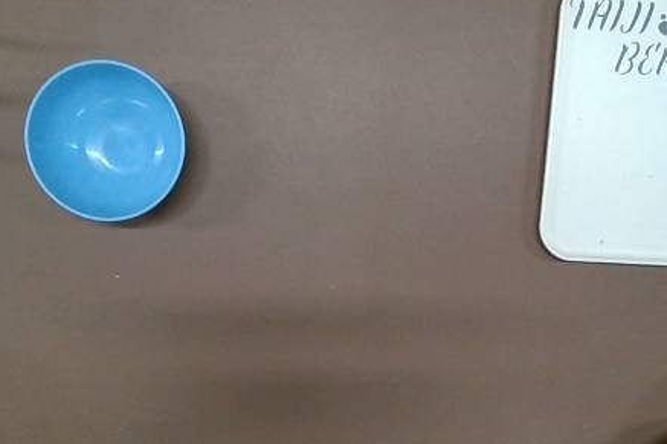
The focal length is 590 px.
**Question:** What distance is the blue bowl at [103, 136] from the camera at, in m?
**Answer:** 0.533

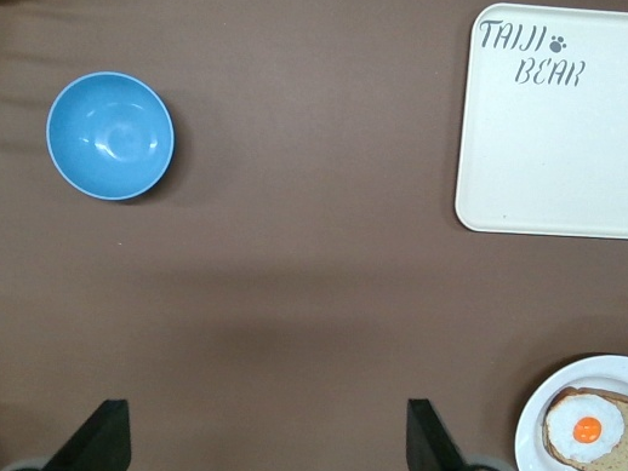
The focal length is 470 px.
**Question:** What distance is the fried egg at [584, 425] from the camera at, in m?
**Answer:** 0.579

